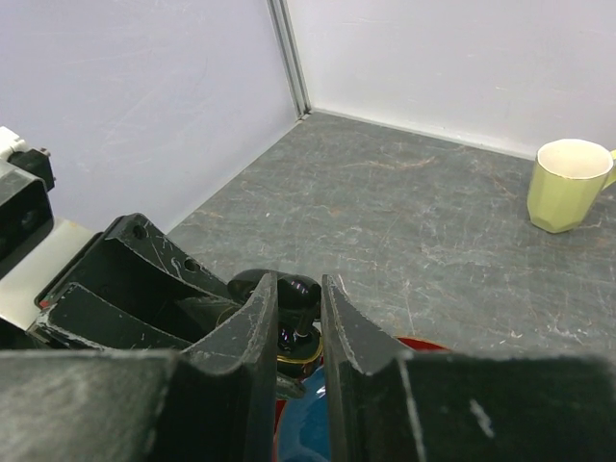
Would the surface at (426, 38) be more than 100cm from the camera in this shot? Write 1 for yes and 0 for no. 0
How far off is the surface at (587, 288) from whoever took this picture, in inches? 18.5in
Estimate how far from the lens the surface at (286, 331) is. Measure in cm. 16.8cm
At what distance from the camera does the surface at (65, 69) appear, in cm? 57.3cm
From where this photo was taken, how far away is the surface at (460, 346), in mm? 456mm
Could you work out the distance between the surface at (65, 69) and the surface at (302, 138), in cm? 45.9cm
